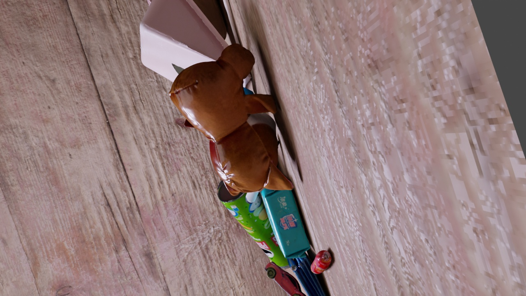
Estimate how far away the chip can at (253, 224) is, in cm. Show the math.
Edge pixels: (219, 183), (289, 266)
Actual span parallel to the image plane ≈ 21.1 cm
Span in pixels = √((289 − 219)² + (266 − 183)²) = 109 px
Focal length ≈ 380 px
Depth = focal length × actual span ÷ span in pixels = 380 × 21.1 ÷ 109 = 73.6 cm
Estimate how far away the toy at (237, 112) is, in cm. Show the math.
Edge pixels: (225, 47), (291, 189)
Actual span parallel to the image plane ≈ 20.9 cm
Span in pixels = √((291 − 225)² + (189 − 47)²) = 157 px
Depth = focal length × actual span ÷ span in pixels = 380 × 20.9 ÷ 157 = 50.6 cm
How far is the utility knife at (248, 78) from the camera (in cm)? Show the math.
Edge pixels: (172, 63), (247, 84)
Actual span parallel to the image plane ≈ 12.2 cm
Span in pixels = √((247 − 172)² + (84 − 63)²) = 78 px
Depth = focal length × actual span ÷ span in pixels = 380 × 12.2 ÷ 78 = 59.4 cm
